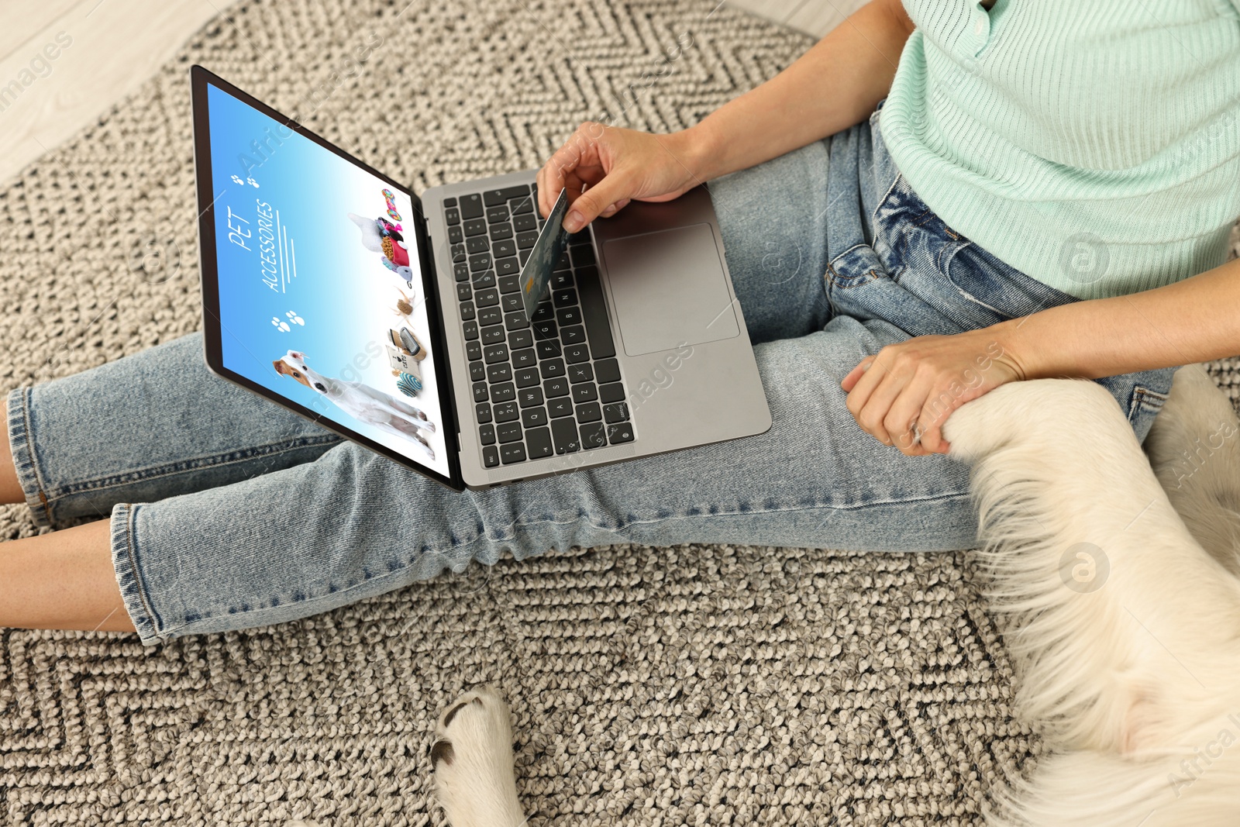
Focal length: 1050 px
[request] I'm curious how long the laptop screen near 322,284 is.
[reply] 0.306 meters
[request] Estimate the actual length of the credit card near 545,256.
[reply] 0.092 meters
